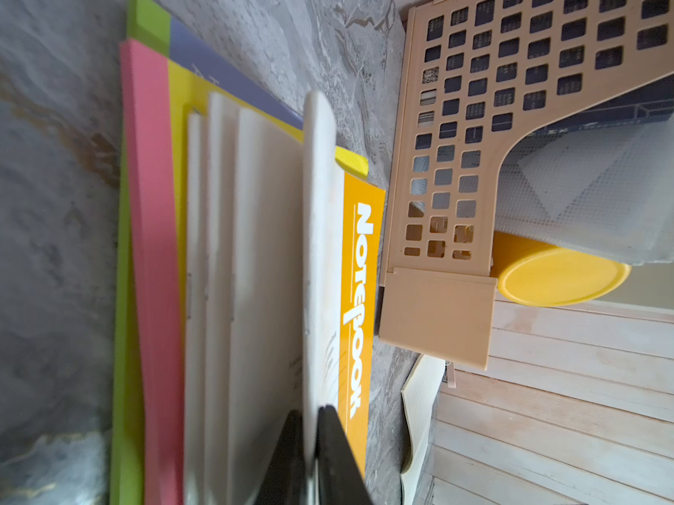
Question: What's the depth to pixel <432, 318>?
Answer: About 25.3 centimetres from the camera.

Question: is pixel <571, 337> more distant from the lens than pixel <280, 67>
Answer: yes

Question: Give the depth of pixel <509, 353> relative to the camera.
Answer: 74.5 centimetres from the camera.

